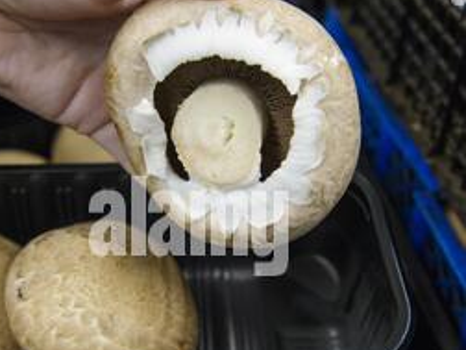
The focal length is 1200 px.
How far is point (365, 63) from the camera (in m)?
0.454
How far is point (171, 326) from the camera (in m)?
0.359
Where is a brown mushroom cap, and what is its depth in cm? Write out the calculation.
Pixel: (278, 102)
Edges: (117, 36), (357, 154)
Size in pixels = √((357 − 117)² + (154 − 36)²) = 267 px
Physical size ≈ 7.4 cm
Depth = focal length × physical size / size in pixels = 1200 × 7.4 / 267 = 33.3 cm
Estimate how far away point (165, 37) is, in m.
0.330
